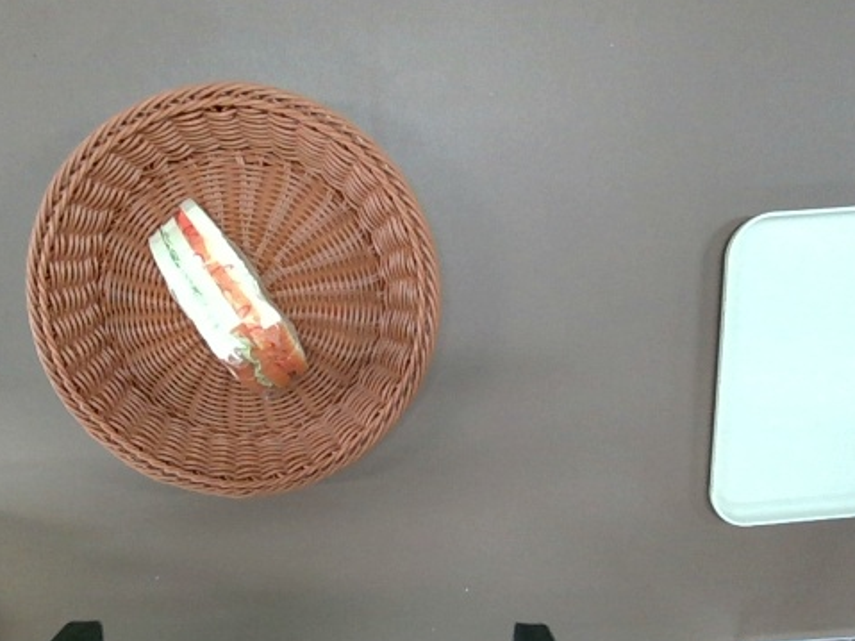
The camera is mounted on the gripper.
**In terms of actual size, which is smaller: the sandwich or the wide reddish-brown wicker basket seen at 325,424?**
sandwich

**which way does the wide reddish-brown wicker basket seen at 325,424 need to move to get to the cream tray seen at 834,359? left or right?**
right

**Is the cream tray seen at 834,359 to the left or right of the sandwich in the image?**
right

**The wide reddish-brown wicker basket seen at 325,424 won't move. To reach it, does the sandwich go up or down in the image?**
down

